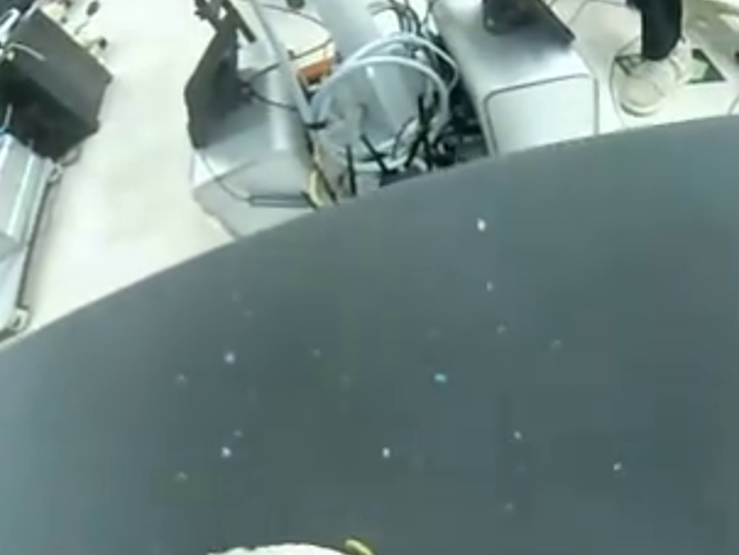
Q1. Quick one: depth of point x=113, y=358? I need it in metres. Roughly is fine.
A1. 0.25 m

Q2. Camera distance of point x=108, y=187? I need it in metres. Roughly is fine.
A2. 1.64 m

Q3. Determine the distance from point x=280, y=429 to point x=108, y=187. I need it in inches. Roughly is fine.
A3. 68 in

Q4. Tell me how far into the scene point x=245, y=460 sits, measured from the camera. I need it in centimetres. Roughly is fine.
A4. 20 cm

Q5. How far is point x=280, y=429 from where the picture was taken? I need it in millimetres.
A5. 202 mm

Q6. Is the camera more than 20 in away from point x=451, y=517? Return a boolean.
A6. False

